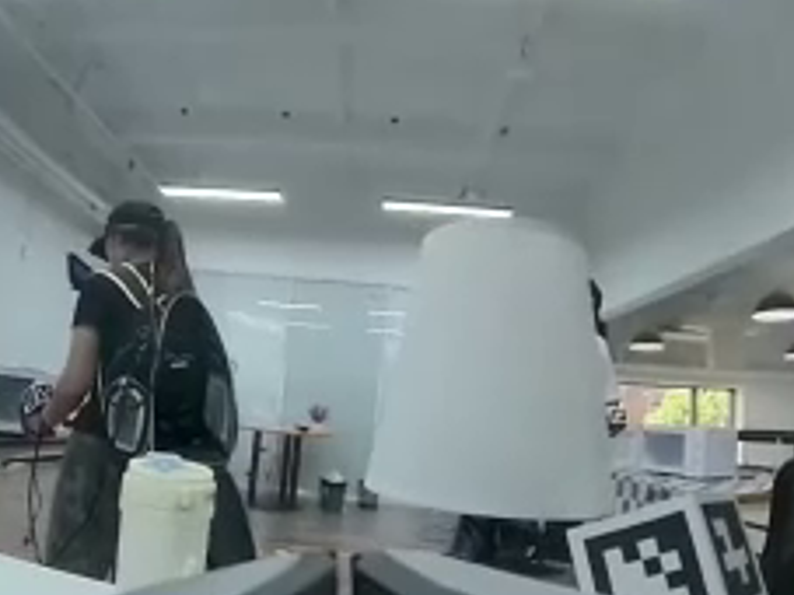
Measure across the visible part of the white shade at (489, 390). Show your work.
Actual size ≈ 16.0 cm
Opposite edges: (489, 225), (489, 516)
Apparent size = 516 − 225 = 291 px
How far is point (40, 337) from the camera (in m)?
4.713
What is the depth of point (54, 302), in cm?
490.2
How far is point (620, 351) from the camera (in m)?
5.473
